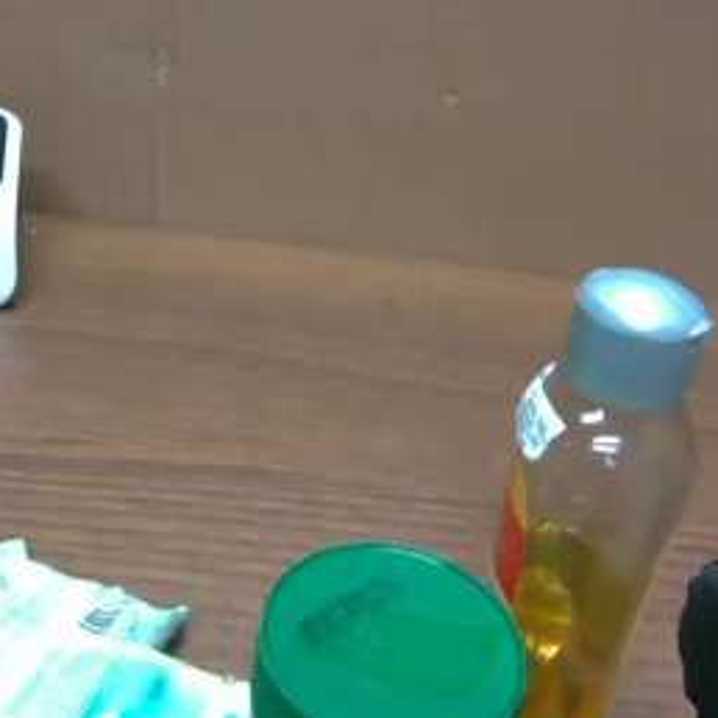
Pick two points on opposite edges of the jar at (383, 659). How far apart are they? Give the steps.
True size ≈ 6.2 cm
Opposite edges: (254, 659), (524, 659)
Apparent size = 524 - 254 = 270 px
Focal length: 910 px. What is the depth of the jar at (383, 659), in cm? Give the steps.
Depth = focal length × true size / apparent size = 910 × 6.2 / 270 = 20.9 cm
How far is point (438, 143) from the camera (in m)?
0.590
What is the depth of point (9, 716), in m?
0.253
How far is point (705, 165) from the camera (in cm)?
56.4
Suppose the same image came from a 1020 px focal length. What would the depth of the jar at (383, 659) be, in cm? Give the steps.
Depth = focal length × true size / apparent size = 1020 × 6.2 / 270 = 23.4 cm
